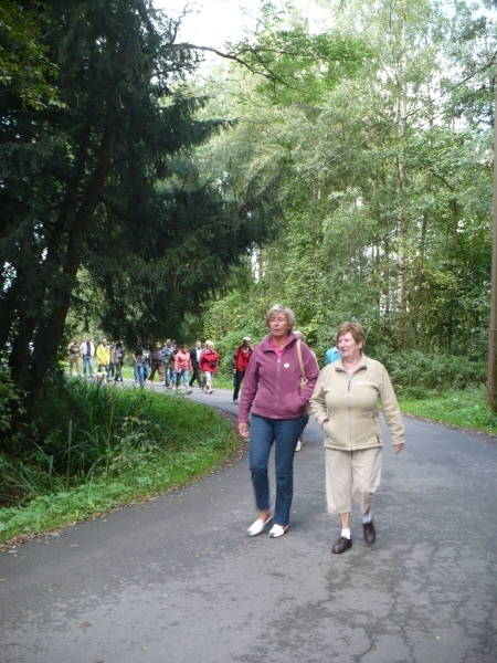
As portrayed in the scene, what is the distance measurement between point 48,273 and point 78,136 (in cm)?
255

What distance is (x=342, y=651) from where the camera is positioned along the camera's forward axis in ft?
13.1

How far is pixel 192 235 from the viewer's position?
40.1 ft

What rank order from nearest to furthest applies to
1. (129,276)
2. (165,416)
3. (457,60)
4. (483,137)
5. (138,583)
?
(138,583)
(129,276)
(165,416)
(483,137)
(457,60)

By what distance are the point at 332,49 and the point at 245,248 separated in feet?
13.8

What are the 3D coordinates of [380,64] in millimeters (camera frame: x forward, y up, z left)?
(29250, 10743, -5316)

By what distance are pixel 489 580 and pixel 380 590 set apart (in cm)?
86

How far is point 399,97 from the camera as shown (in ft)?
96.4

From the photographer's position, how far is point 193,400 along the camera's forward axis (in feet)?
72.1

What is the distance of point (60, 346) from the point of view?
494 inches

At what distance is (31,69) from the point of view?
8.55m

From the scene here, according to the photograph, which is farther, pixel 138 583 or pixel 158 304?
pixel 158 304

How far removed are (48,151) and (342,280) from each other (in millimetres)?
22307

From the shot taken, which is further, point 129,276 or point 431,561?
point 129,276

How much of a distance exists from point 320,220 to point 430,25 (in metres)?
9.07

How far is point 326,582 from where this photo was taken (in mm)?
5180

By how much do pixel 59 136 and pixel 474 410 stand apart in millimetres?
12781

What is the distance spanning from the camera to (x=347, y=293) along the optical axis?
2989 cm

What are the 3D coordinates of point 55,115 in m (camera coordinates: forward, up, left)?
(11.35, 3.38, 3.01)

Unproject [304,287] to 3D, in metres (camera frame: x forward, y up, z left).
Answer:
(32.53, 1.95, -2.50)

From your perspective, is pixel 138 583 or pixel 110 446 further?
pixel 110 446

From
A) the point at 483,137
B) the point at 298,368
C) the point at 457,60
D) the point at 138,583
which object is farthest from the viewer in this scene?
the point at 457,60

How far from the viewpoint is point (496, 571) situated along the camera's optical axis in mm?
5434
